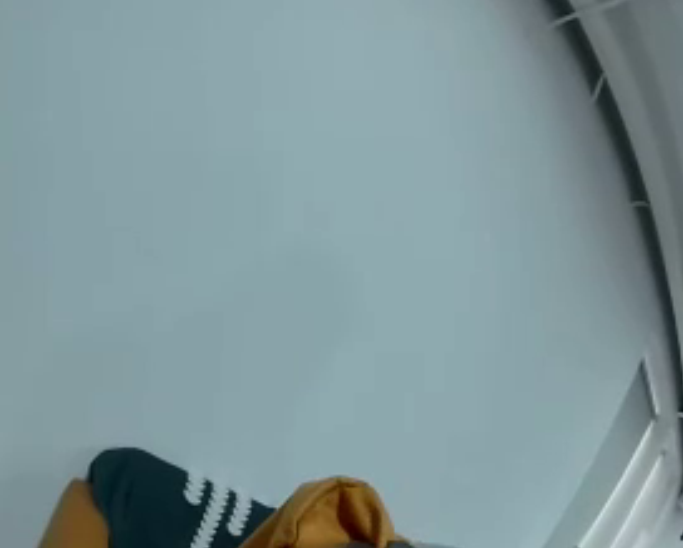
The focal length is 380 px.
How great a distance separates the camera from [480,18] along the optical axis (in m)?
1.157

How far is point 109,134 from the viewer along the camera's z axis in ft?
2.316

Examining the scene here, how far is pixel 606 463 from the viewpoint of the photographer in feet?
6.677

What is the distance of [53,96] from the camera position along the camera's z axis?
64.7 centimetres

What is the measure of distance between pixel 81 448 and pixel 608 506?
340.2 centimetres

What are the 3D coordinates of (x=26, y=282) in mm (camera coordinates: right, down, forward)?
(-606, -9, 634)

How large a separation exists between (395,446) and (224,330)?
24.41 inches

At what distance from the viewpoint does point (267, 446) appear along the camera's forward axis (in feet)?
2.847

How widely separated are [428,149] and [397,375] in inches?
25.65

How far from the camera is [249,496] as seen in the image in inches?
33.25

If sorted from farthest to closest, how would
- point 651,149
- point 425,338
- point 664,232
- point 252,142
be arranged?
point 664,232, point 651,149, point 425,338, point 252,142

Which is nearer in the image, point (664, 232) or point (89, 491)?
point (89, 491)

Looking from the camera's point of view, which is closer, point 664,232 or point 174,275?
point 174,275

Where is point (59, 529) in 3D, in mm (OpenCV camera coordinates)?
(-539, 439, 517)

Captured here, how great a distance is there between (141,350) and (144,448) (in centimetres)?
22.2

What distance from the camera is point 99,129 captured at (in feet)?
2.281

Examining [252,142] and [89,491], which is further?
[252,142]

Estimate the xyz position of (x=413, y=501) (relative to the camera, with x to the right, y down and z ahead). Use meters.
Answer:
(0.233, 0.750, 1.095)

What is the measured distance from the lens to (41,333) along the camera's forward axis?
64.7cm

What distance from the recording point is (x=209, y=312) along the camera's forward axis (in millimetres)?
808

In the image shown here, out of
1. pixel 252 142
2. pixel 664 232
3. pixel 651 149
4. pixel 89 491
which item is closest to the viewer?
pixel 89 491

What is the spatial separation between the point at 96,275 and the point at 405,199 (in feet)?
2.501

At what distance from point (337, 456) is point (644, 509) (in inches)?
154.83
